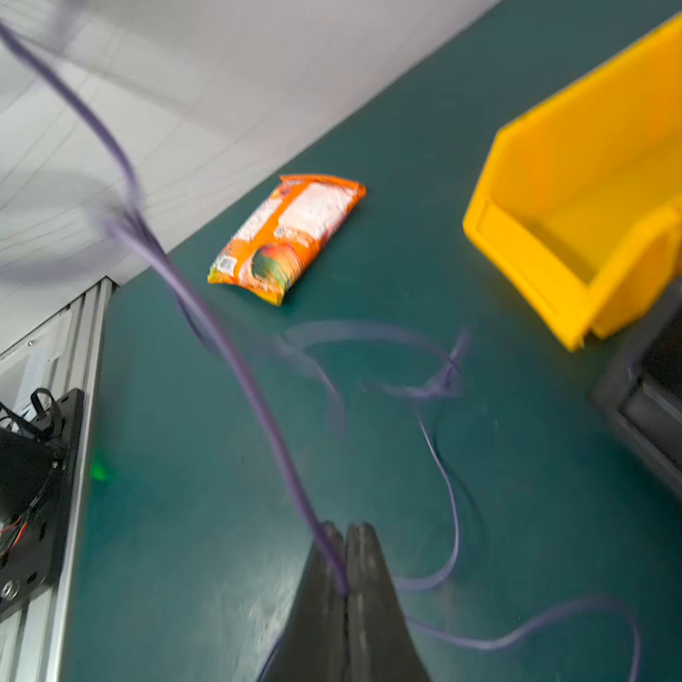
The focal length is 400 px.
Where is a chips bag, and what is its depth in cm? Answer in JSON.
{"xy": [275, 245], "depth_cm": 40.7}
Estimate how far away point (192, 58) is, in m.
0.484
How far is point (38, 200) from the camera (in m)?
0.519
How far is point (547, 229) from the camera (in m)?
0.277
